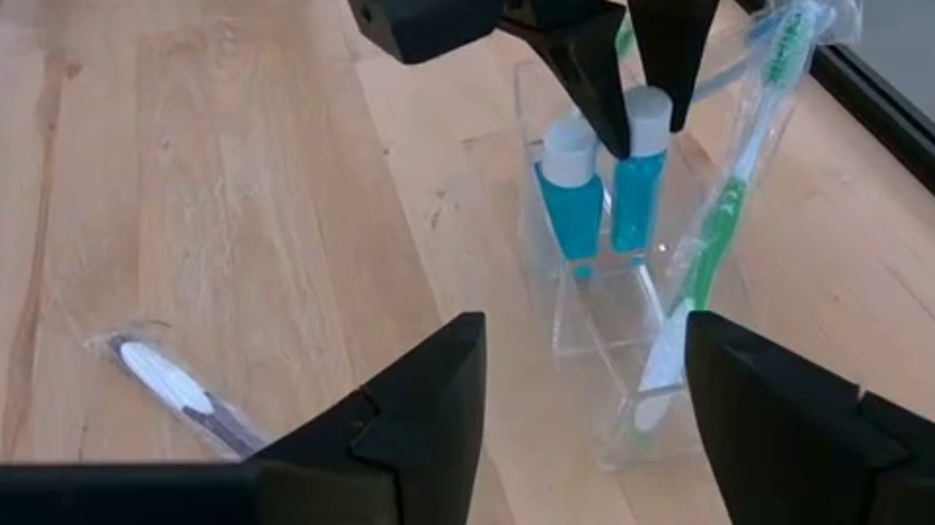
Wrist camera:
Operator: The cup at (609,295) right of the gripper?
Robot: Yes.
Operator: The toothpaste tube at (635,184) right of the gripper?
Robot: Yes.
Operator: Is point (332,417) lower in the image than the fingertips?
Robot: Yes.
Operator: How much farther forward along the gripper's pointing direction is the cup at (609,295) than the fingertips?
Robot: ~19.5 cm.
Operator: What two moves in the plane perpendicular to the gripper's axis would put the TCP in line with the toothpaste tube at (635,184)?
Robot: 3.7 cm right, 2.3 cm down.
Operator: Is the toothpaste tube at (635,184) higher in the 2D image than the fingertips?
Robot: Yes.
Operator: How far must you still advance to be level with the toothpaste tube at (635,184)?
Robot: ~16.5 cm.
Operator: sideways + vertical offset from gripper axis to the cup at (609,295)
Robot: 3.3 cm right, 9.1 cm down.
